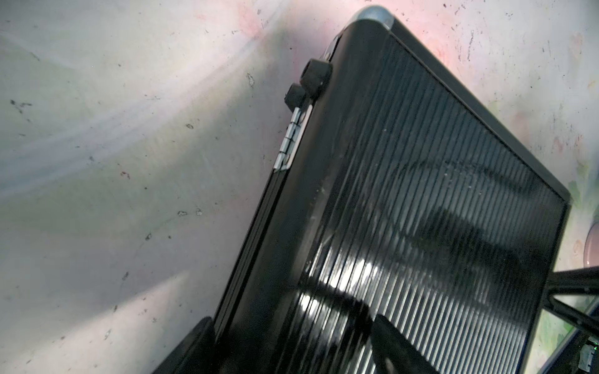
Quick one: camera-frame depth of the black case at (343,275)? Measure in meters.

0.087 meters.

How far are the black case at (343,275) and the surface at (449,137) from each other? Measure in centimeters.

8.4 centimeters.

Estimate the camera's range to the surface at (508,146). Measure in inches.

4.9 inches.

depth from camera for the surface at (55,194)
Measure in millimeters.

100 millimeters.

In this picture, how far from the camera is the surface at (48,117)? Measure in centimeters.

9.8 centimeters.

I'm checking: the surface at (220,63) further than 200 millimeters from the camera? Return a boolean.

False

